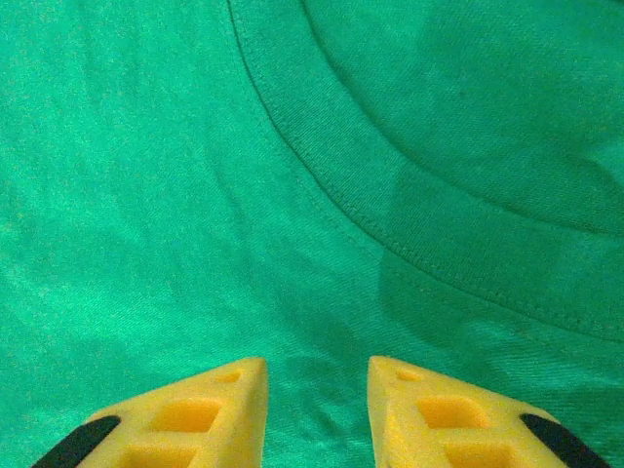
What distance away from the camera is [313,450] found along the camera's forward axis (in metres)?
0.113

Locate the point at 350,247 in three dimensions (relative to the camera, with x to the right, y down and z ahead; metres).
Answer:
(0.009, 0.004, 0.100)

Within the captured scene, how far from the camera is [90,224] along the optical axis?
0.139 m

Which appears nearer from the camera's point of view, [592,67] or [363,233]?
[592,67]

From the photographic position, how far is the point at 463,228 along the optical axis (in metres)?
0.087

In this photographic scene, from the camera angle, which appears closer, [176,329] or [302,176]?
[302,176]

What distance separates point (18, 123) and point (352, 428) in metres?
0.169

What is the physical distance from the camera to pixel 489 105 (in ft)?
0.266

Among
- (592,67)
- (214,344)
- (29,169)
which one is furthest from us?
(29,169)

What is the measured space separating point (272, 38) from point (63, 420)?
174 millimetres

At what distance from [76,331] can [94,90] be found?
0.092m

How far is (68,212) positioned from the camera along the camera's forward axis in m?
0.144

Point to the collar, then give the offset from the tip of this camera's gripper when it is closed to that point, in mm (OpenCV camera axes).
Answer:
[390, 224], offset (18, -37, 1)

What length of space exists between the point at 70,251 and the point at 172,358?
59 millimetres

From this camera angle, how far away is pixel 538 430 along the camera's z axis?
0.059 m

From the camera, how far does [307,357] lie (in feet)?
0.358

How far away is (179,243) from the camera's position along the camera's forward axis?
0.399 feet

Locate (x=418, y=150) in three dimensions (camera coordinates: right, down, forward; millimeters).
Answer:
(24, -19, 89)
